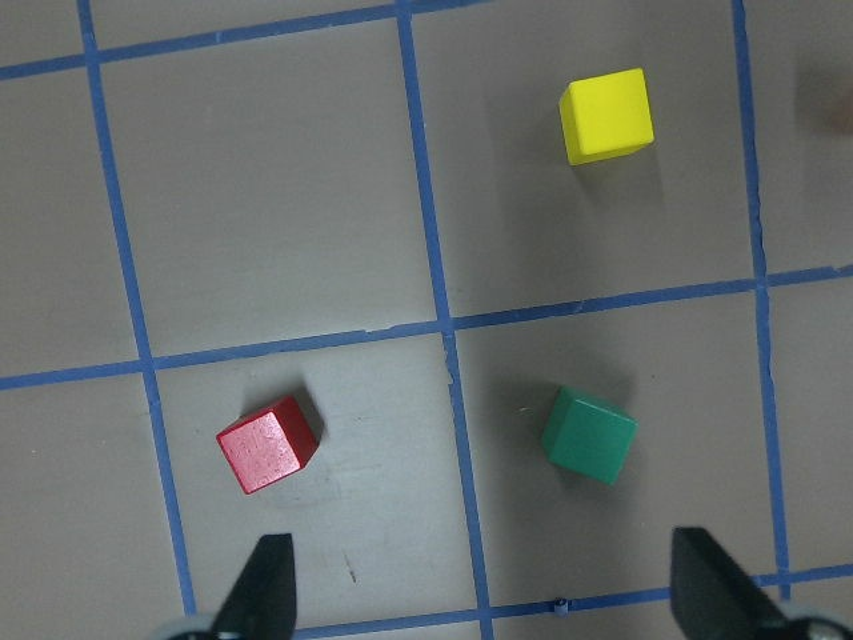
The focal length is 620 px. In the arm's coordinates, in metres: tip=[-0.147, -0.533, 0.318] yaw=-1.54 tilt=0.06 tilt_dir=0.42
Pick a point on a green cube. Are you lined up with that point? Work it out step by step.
Green cube: pixel (588, 436)
Going straight down, the gripper lands at: (459, 373)
Gap right in the picture ≈ 0.089 m
Gap up in the picture ≈ -0.040 m
Picture right, in the arm's axes = (cos(yaw), sin(yaw)) = (cos(-1.54), sin(-1.54)) = (0.031, -1.000)
Picture up, in the arm's axes = (-sin(yaw), cos(yaw)) = (1.000, 0.031)
Move = gap right × picture right + gap up × picture up = 0.089 × (0.031, -1.000) + (-0.040) × (1.000, 0.031) = (-0.037, -0.090) m
Target = tip + move = (-0.147, -0.533) + (-0.037, -0.090) = (-0.184, -0.623) m
Length of the move = √((-0.037)² + (-0.090)²) = 0.097 m
Lined up (within 0.02 m)? 0.097 ≥ 0.02, so no
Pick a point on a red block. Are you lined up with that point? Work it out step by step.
Red block: pixel (271, 443)
Going straight down, the gripper lands at: (459, 373)
Gap right in the picture ≈ -0.137 m
Gap up in the picture ≈ -0.042 m
Picture right, in the arm's axes = (cos(yaw), sin(yaw)) = (cos(-1.54), sin(-1.54)) = (0.031, -1.000)
Picture up, in the arm's axes = (-sin(yaw), cos(yaw)) = (1.000, 0.031)
Move = gap right × picture right + gap up × picture up = -0.137 × (0.031, -1.000) + (-0.042) × (1.000, 0.031) = (-0.046, 0.136) m
Target = tip + move = (-0.147, -0.533) + (-0.046, 0.136) = (-0.193, -0.397) m
Length of the move = √((-0.046)² + 0.136²) = 0.144 m
Lined up (within 0.02 m)? 0.144 ≥ 0.02, so no
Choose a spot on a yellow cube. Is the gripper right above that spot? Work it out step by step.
Yellow cube: pixel (605, 114)
Going straight down, the gripper lands at: (459, 373)
Gap right in the picture ≈ 0.101 m
Gap up in the picture ≈ 0.181 m
Picture right, in the arm's axes = (cos(yaw), sin(yaw)) = (cos(-1.54), sin(-1.54)) = (0.031, -1.000)
Picture up, in the arm's axes = (-sin(yaw), cos(yaw)) = (1.000, 0.031)
Move = gap right × picture right + gap up × picture up = 0.101 × (0.031, -1.000) + 0.181 × (1.000, 0.031) = (0.184, -0.095) m
Target = tip + move = (-0.147, -0.533) + (0.184, -0.095) = (0.037, -0.628) m
Length of the move = √(0.184² + (-0.095)²) = 0.207 m
Lined up (within 0.02 m)? 0.207 ≥ 0.02, so no
